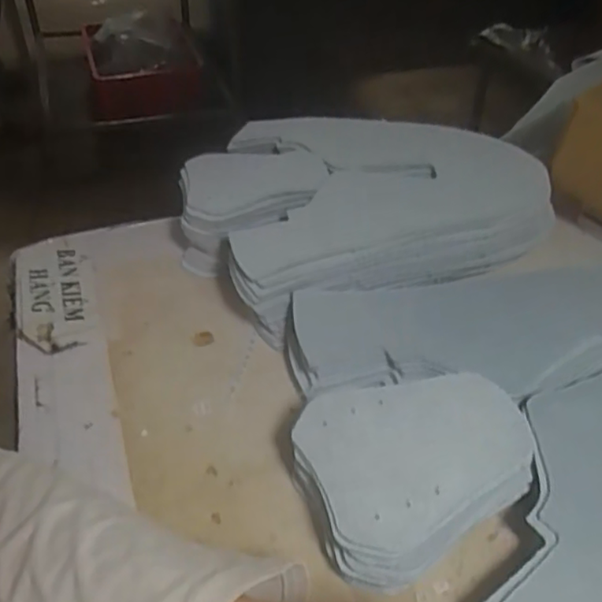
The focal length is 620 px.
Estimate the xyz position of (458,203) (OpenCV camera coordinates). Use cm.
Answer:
(11.6, -7.2, 45.3)

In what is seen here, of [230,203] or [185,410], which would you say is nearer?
[185,410]

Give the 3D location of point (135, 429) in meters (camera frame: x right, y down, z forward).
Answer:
(-0.096, 0.074, 0.365)

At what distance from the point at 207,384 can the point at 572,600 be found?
22.8 centimetres

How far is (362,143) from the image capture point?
50.8 cm

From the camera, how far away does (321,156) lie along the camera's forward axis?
48.9 centimetres

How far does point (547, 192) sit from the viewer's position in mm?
471

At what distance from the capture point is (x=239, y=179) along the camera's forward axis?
0.47 meters

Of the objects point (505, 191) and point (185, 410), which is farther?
point (505, 191)

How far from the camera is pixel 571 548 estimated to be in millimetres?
291

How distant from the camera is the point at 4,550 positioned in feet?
0.82

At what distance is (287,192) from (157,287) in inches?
4.62

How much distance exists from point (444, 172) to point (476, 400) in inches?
8.39

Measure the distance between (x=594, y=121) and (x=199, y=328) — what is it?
1.071 feet

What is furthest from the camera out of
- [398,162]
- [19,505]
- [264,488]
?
[398,162]

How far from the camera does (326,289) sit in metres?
0.41

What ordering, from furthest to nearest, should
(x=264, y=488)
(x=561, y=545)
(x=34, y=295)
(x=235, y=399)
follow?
(x=34, y=295) > (x=235, y=399) > (x=264, y=488) > (x=561, y=545)

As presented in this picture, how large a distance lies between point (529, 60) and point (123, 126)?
57.83 inches

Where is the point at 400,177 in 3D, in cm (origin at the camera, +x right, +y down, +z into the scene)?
(7.8, -9.6, 48.2)

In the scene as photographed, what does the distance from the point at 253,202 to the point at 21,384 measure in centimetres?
19.5

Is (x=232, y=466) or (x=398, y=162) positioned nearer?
(x=232, y=466)

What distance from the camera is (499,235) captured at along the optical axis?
0.45m

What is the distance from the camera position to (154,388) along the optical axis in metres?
0.39
